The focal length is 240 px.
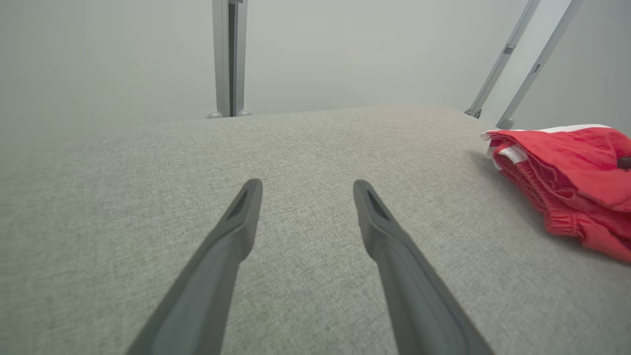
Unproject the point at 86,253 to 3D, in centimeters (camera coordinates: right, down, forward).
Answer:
(-11.9, 4.3, 12.1)

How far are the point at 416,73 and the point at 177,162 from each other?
81.6cm

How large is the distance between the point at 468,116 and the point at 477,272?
369mm

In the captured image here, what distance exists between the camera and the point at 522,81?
3.136 feet

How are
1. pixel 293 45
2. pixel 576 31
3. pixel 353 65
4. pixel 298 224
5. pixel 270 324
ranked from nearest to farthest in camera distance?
pixel 270 324, pixel 298 224, pixel 293 45, pixel 353 65, pixel 576 31

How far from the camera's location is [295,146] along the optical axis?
243mm

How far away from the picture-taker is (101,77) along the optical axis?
42.1cm

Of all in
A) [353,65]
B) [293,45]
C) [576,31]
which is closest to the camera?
[293,45]

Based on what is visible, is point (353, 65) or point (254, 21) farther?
point (353, 65)

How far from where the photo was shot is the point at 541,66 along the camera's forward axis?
894 mm

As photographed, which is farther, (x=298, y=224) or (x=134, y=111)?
(x=134, y=111)

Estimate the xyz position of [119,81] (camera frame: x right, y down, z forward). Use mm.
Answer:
(-366, -167, 438)

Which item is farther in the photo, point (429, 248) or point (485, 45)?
point (485, 45)

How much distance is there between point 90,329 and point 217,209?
8.1 centimetres

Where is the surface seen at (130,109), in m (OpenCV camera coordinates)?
(-0.370, -0.124, 0.474)

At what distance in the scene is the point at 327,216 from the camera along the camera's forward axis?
0.17 metres

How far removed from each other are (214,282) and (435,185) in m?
0.21

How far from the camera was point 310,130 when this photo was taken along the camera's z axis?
0.28 meters

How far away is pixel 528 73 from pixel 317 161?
1170mm

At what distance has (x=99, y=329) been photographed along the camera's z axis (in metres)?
0.10

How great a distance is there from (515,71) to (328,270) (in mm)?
1253

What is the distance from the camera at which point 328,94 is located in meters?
0.69

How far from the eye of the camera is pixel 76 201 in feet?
0.48
